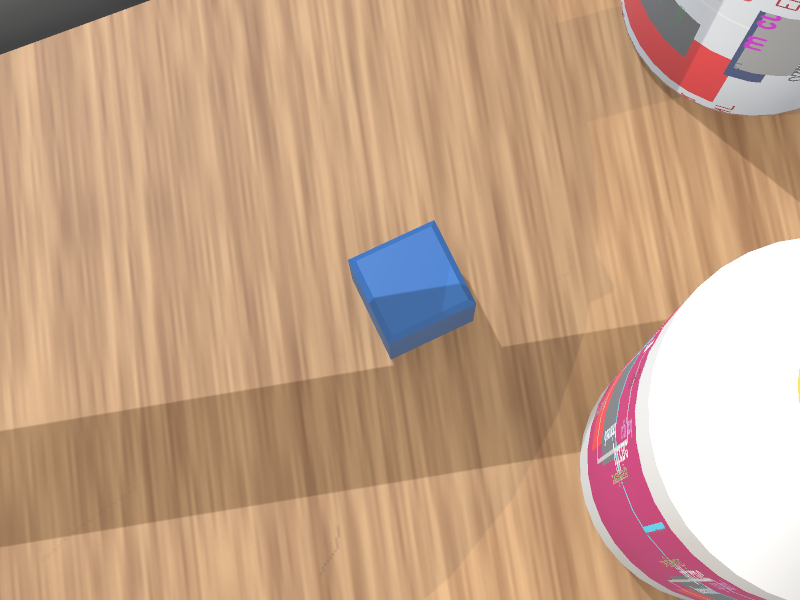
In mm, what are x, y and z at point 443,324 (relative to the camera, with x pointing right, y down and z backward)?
(10, 6, -303)

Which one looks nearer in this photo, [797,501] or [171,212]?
[797,501]

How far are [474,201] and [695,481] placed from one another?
0.132 meters

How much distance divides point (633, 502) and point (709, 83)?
11.8cm

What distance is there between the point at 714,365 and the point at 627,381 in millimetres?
46

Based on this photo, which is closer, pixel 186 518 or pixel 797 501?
pixel 797 501

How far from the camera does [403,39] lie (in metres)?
0.335

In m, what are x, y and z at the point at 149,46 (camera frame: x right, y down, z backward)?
(-0.066, -0.067, -0.336)

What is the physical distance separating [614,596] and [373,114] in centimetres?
13.5

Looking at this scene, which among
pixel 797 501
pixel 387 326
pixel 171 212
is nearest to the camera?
pixel 797 501

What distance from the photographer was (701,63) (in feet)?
0.999

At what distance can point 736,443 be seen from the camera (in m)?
0.200

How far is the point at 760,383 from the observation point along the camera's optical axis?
19.7 cm

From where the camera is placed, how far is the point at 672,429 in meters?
0.211

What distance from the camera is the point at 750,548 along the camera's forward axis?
206 mm

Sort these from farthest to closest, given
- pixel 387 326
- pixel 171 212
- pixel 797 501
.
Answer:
pixel 171 212 → pixel 387 326 → pixel 797 501

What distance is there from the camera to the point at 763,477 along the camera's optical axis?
0.648 ft

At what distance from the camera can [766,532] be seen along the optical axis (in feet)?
0.663

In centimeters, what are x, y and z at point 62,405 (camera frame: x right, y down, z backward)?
(-8.4, 2.6, -31.5)

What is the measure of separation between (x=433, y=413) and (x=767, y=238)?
96 mm

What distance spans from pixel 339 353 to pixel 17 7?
13.7cm

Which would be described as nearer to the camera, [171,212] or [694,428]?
[694,428]

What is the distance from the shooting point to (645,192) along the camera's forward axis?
1.065ft
